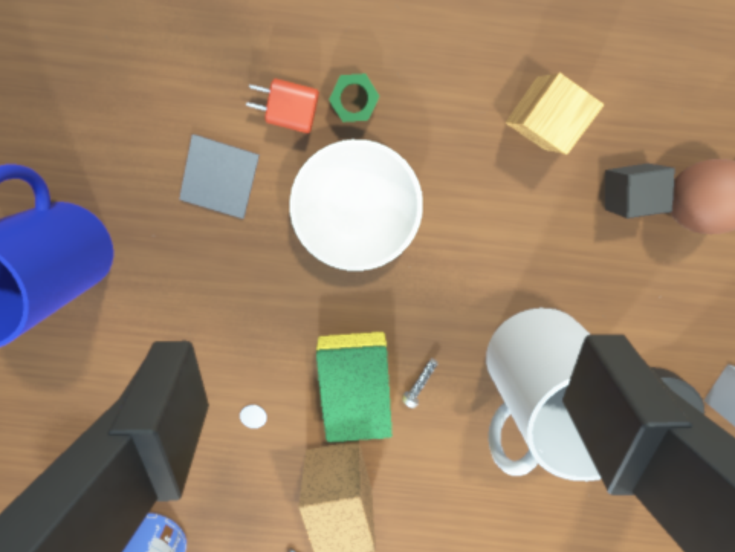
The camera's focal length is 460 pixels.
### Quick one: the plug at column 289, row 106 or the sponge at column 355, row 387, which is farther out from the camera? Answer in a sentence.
It's the sponge.

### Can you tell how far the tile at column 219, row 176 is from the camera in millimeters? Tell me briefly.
355 mm from the camera.

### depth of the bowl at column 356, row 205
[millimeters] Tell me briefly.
Close to 367 mm.

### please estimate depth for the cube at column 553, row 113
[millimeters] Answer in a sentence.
I'd estimate 316 mm.

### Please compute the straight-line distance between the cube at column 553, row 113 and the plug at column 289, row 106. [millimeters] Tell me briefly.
Best guess: 183 mm.

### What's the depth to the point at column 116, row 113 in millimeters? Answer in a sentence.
It's roughly 339 mm from the lens.

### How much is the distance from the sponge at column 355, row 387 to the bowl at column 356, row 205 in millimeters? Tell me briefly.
Best guess: 155 mm.

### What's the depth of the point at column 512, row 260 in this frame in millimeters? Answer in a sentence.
It's about 392 mm away.

